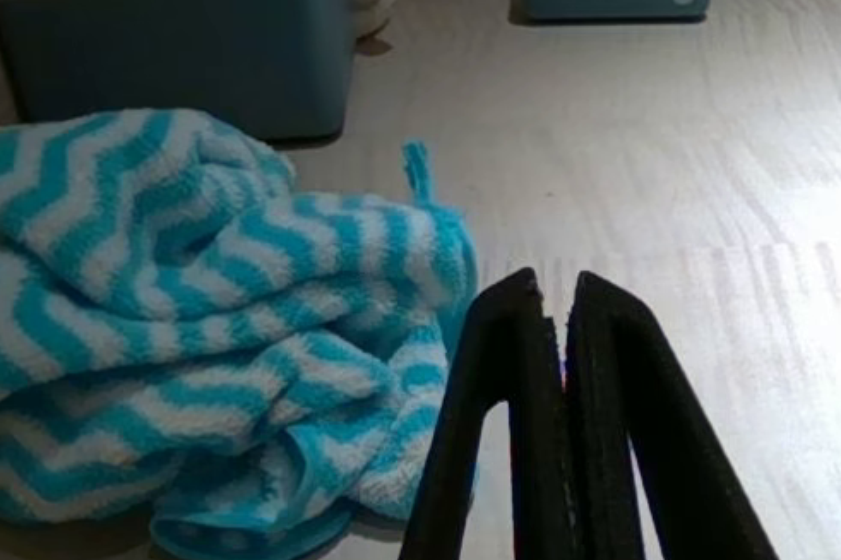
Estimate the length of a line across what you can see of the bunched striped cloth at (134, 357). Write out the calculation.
Real size ≈ 12.5 cm
Edges: (119, 514), (160, 111)
Size in pixels = sqrt((160 - 119)^2 + (514 - 111)^2) = 405 px
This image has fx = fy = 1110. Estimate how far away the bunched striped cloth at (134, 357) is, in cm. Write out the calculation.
Distance from the camera = focal length * real size / size in pixels = 1110 * 12.5 / 405 = 34.3 cm
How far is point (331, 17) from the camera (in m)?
0.538
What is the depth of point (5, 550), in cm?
35.8
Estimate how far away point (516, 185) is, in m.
0.529
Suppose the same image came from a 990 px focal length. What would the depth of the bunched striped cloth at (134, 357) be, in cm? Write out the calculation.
Distance from the camera = focal length * real size / size in pixels = 990 * 12.5 / 405 = 30.6 cm
